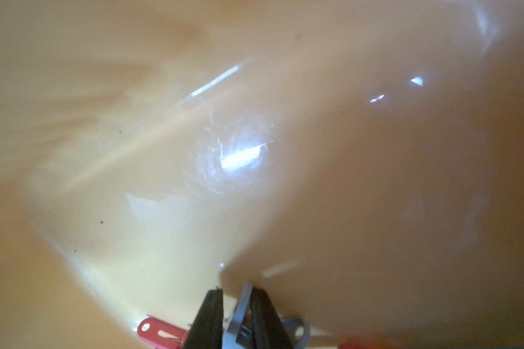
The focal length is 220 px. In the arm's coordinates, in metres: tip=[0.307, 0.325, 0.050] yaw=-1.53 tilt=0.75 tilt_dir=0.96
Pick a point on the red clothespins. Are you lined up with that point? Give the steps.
Red clothespins: at (161, 328)
Where the gripper would land if lowered vertically: (237, 304)
Gap right in the image ≈ -0.056 m
Gap up in the image ≈ -0.034 m
Image right, in the arm's axes = (cos(yaw), sin(yaw)) = (cos(-1.53), sin(-1.53)) = (0.041, -0.999)
Image up, in the arm's axes = (-sin(yaw), cos(yaw)) = (0.999, 0.041)
Move = gap right * image right + gap up * image up = -0.056 * (0.041, -0.999) + (-0.034) * (0.999, 0.041) = (-0.036, 0.055) m
Goal = tip + move = (0.307, 0.325) + (-0.036, 0.055) = (0.271, 0.380) m
Distance to move = sqrt((-0.036)^2 + 0.055^2) = 0.066 m
Lined up (within 0.02 m)? 0.066 >= 0.02, so no
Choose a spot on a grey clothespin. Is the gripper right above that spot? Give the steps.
Grey clothespin: at (238, 322)
Where the gripper would land if lowered vertically: (237, 304)
Gap right in the image ≈ 0.003 m
Gap up in the image ≈ -0.005 m
Image right, in the arm's axes = (cos(yaw), sin(yaw)) = (cos(-1.53), sin(-1.53)) = (0.041, -0.999)
Image up, in the arm's axes = (-sin(yaw), cos(yaw)) = (0.999, 0.041)
Move = gap right * image right + gap up * image up = 0.003 * (0.041, -0.999) + (-0.005) * (0.999, 0.041) = (-0.005, -0.003) m
Goal = tip + move = (0.307, 0.325) + (-0.005, -0.003) = (0.302, 0.322) m
Distance to move = sqrt((-0.005)^2 + (-0.003)^2) = 0.006 m
Lined up (within 0.02 m)? 0.006 < 0.02, so yes
